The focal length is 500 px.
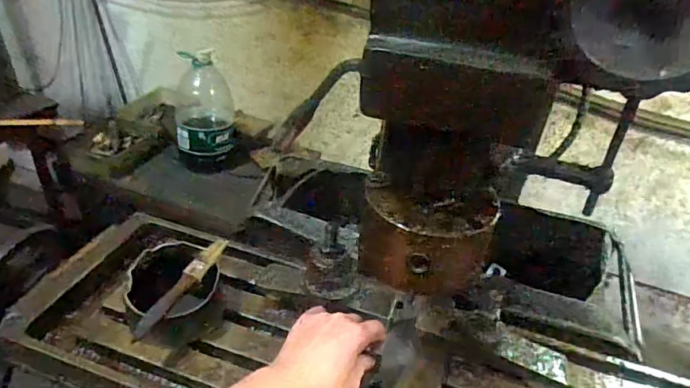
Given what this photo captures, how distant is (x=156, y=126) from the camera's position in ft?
5.652

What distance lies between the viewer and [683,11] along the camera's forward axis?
0.250m

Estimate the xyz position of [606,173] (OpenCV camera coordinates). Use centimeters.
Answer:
(20.4, -1.6, 38.7)

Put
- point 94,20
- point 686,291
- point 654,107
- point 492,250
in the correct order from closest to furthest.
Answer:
point 492,250 → point 654,107 → point 686,291 → point 94,20

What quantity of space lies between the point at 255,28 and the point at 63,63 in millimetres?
901

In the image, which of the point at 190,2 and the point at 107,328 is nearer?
the point at 107,328

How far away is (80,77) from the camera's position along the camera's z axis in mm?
2084

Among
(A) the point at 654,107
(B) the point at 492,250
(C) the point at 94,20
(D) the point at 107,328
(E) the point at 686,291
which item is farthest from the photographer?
(C) the point at 94,20

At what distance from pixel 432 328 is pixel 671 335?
1.660 metres

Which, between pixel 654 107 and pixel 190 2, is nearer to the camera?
pixel 654 107

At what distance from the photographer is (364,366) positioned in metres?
0.478

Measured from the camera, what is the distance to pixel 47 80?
2.121 metres

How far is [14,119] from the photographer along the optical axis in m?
1.294

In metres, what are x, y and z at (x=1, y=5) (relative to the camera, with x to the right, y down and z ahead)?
(-1.430, -0.783, 2.064)

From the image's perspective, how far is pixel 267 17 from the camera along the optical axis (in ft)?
5.861

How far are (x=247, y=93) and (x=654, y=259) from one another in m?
1.573

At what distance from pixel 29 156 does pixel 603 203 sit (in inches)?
72.34

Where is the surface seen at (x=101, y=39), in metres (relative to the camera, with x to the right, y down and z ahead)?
(-0.997, -0.634, 2.028)

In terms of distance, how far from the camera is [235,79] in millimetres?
1880

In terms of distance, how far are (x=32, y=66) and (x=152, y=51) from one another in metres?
0.506

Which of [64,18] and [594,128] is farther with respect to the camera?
[64,18]

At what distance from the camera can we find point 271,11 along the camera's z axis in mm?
1774

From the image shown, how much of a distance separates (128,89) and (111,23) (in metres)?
0.265
